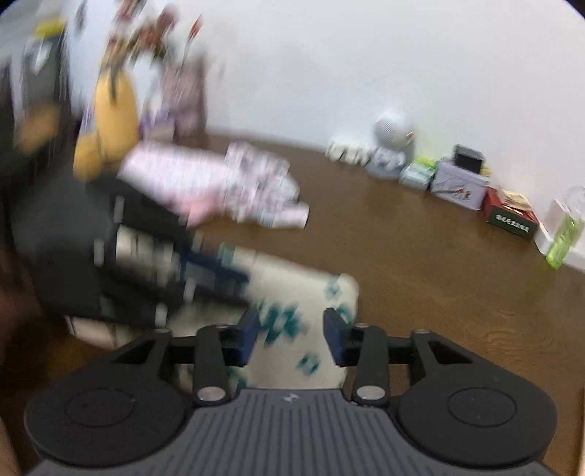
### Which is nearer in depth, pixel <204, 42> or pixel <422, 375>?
Pixel <422, 375>

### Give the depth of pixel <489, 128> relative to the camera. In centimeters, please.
37.9 centimetres

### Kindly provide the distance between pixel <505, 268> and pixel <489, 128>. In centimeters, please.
28.3 centimetres

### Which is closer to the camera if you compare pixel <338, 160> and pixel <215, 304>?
Pixel <215, 304>

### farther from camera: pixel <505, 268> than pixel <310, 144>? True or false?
False

